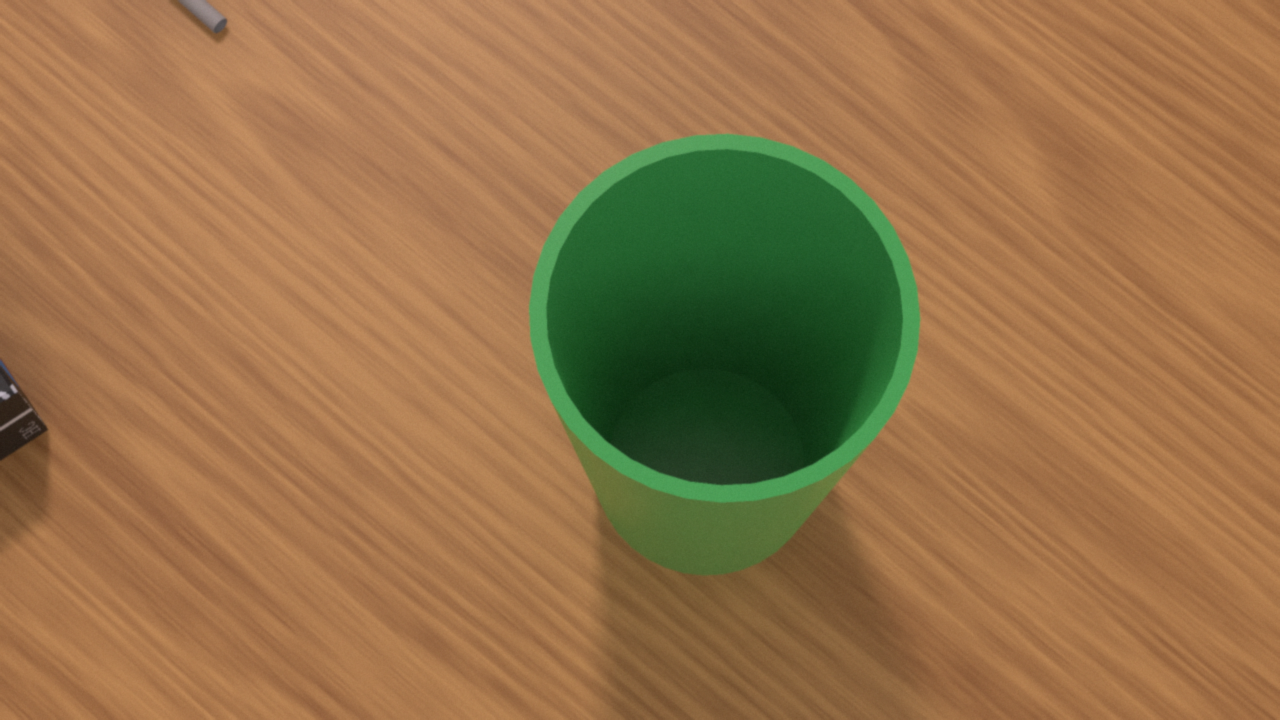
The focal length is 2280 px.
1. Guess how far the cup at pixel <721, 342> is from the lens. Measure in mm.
479 millimeters, roughly.
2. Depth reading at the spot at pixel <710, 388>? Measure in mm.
Around 490 millimeters.
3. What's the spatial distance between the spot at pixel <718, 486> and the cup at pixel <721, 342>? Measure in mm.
Straight line: 96 millimeters.
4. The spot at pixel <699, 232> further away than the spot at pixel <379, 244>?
No.
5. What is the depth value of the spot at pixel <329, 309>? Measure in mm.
499 millimeters, roughly.
